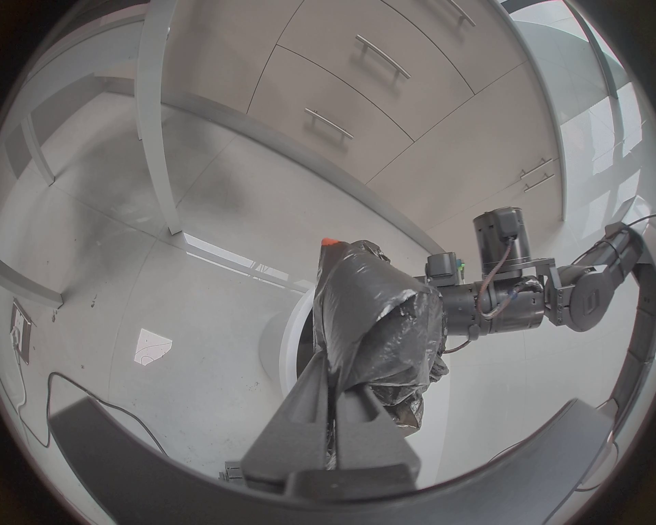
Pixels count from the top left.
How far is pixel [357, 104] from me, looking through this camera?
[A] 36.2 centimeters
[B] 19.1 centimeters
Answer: [A] 36.2 centimeters
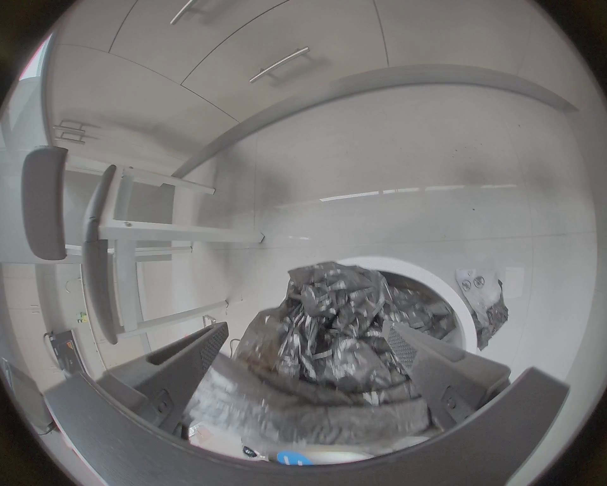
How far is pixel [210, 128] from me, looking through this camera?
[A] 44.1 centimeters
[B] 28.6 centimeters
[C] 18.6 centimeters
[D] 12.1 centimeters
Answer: [A] 44.1 centimeters
